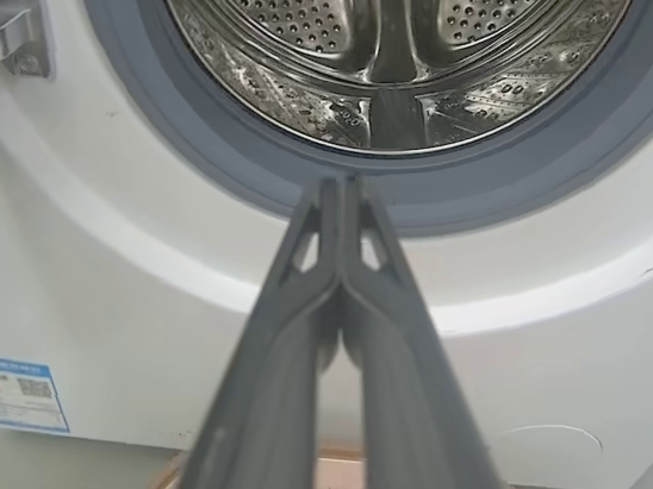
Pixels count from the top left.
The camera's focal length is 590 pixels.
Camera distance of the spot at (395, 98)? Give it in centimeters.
70.4

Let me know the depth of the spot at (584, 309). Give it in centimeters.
40.7

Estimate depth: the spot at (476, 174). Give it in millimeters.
396

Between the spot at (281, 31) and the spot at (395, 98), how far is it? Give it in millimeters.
165

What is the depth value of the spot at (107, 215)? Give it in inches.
15.8

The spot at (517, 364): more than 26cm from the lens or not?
Yes.

